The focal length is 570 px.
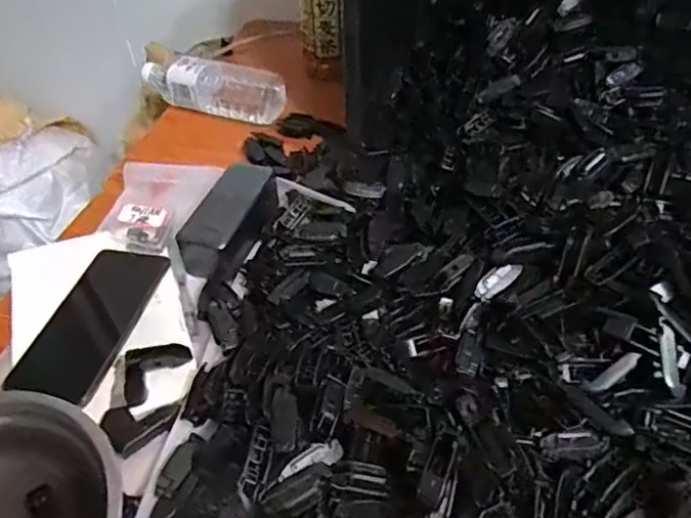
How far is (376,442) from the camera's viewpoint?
15.58 inches

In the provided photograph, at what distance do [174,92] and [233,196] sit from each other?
262 millimetres

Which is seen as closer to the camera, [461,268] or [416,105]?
[461,268]

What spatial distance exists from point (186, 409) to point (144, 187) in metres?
0.29

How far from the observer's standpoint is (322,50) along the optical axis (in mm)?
777

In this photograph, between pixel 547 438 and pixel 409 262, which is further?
pixel 409 262

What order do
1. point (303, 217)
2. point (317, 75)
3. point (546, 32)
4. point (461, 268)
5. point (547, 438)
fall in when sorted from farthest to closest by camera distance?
1. point (317, 75)
2. point (546, 32)
3. point (303, 217)
4. point (461, 268)
5. point (547, 438)

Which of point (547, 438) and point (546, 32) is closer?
point (547, 438)

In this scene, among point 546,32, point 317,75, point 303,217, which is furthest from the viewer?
point 317,75

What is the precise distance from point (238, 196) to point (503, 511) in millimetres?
369

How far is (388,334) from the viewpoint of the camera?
0.48m

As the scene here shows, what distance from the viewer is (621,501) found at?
1.172 ft

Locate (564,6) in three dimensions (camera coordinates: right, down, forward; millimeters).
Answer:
(243, -280, 637)

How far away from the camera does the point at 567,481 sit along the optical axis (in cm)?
36.7

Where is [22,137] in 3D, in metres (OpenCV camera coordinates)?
(-0.592, -0.222, 1.028)

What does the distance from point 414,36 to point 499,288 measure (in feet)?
1.20

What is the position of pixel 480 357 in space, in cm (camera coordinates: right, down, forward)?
(10.4, 7.6, 43.9)

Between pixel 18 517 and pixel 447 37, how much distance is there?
634 mm

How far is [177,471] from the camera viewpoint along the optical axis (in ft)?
1.30

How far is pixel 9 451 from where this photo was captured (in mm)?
395

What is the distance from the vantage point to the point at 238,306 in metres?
0.49

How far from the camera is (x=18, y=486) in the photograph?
0.39m

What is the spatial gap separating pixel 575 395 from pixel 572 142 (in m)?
0.29
